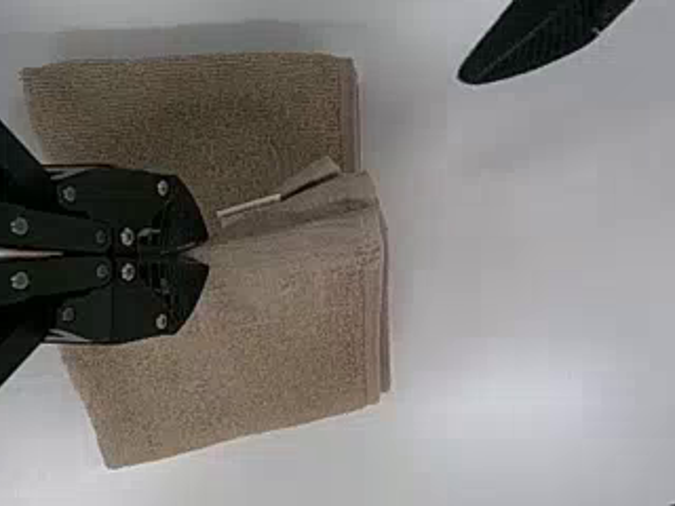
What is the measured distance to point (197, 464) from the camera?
32.3 cm

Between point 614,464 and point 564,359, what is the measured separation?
136 mm

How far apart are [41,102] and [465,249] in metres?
0.268

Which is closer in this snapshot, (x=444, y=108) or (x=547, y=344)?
(x=444, y=108)

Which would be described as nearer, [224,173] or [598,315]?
[224,173]

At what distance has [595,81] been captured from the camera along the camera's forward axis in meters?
0.313

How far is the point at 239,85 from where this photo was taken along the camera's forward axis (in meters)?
0.253

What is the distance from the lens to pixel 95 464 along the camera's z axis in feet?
1.010

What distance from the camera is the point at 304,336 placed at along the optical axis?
0.245 meters

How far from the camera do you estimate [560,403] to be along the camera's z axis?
37.8cm

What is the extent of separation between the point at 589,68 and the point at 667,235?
15.6 cm

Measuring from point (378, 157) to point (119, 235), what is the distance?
0.178 m

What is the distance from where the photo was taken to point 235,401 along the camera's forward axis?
25.6 centimetres

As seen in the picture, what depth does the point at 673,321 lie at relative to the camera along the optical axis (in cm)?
38.2

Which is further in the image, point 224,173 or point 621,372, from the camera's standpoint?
point 621,372

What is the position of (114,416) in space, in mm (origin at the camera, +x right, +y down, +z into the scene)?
(-116, 85, 243)

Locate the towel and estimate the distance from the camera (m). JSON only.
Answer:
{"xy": [264, 338], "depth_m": 0.242}

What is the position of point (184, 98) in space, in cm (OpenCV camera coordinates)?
(-8.2, -8.4, 25.1)
